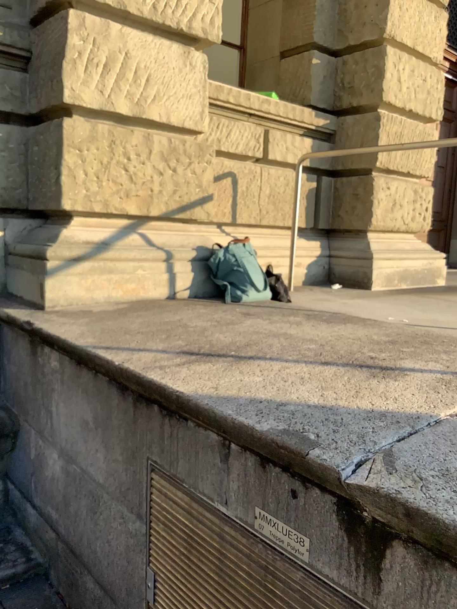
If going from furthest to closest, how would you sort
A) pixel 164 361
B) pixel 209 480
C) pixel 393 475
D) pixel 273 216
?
pixel 273 216 > pixel 164 361 > pixel 209 480 > pixel 393 475

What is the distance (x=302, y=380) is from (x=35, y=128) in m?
2.07

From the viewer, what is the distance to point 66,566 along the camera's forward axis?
7.71 feet

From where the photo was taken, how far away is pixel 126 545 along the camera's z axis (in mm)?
1885

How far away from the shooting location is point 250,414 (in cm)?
117

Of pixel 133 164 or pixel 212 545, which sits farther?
pixel 133 164

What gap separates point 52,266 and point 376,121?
3.07 metres

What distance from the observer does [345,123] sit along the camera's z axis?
14.4ft

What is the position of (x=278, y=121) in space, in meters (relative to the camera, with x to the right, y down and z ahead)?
(0.40, -1.40, 4.02)

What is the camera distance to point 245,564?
1.36m

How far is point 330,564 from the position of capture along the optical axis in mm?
1130

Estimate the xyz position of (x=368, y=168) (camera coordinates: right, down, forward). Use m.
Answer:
(1.19, -1.09, 4.29)

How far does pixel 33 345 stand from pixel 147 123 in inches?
51.8

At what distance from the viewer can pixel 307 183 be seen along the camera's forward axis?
14.1ft

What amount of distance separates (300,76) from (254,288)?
95.3 inches

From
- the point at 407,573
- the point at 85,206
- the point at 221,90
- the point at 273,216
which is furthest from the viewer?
the point at 273,216

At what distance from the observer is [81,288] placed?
248 cm

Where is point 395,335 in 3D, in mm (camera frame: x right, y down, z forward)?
(662, 149, 2010)

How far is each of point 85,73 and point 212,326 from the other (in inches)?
56.4

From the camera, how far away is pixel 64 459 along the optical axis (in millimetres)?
2309

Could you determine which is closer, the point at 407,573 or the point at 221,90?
the point at 407,573

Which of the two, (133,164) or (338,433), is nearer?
(338,433)

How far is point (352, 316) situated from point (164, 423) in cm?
121
